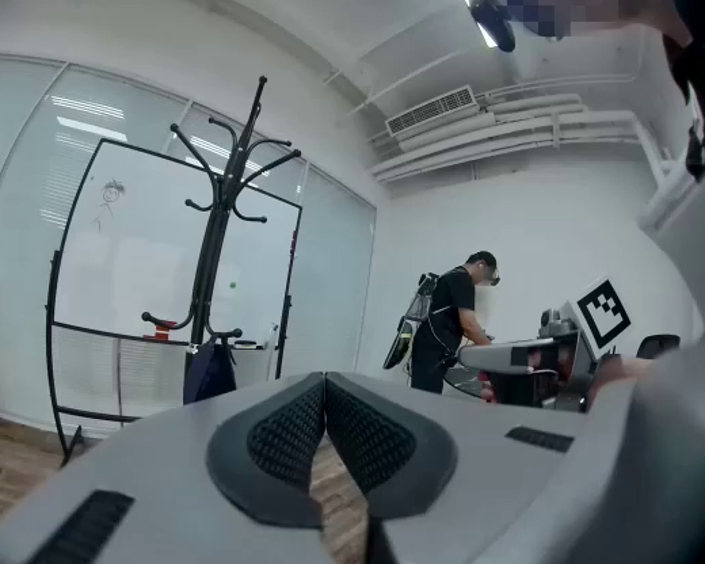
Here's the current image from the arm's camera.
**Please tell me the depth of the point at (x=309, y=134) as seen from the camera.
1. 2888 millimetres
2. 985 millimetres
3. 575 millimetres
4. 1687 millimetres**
4.

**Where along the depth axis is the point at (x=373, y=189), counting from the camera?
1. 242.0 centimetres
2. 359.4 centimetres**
1.

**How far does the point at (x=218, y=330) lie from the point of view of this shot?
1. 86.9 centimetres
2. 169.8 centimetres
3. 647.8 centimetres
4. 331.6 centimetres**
1.

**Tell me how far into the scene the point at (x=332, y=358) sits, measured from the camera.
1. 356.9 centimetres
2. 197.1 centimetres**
2.

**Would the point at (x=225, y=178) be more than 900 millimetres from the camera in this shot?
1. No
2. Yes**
1.

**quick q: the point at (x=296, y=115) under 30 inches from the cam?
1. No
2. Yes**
1.

